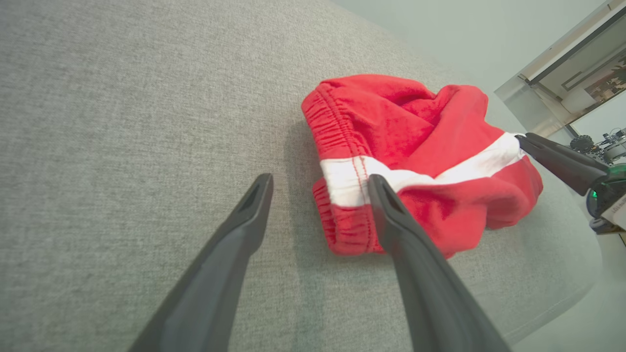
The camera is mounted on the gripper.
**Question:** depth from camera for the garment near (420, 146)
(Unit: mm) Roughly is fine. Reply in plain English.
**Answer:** About 161 mm.

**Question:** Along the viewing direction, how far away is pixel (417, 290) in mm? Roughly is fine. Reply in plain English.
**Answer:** It's about 65 mm away.

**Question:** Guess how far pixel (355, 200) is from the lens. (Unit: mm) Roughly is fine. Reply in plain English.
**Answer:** 119 mm.

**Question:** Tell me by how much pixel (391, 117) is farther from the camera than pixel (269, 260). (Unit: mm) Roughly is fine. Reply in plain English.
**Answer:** Depth difference is 42 mm.

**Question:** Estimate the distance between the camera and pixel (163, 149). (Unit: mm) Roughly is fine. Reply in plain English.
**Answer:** Approximately 113 mm.

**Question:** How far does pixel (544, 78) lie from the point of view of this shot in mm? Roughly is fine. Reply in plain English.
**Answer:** About 3216 mm.

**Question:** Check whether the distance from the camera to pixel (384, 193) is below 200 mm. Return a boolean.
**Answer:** True

